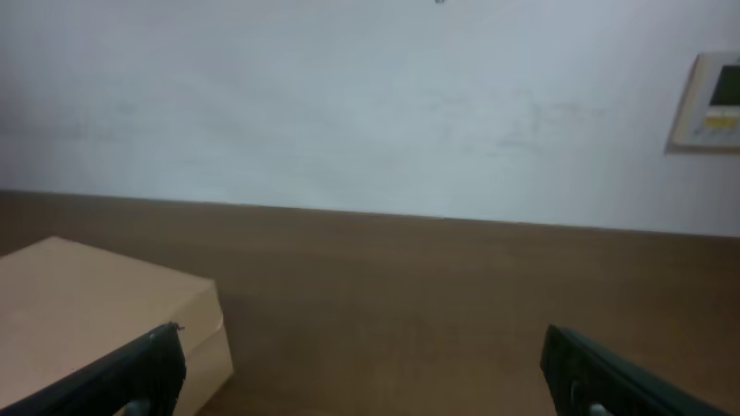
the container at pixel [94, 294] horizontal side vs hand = left
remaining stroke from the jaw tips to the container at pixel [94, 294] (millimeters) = 157
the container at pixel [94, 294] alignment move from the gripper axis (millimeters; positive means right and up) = [-209, -108]
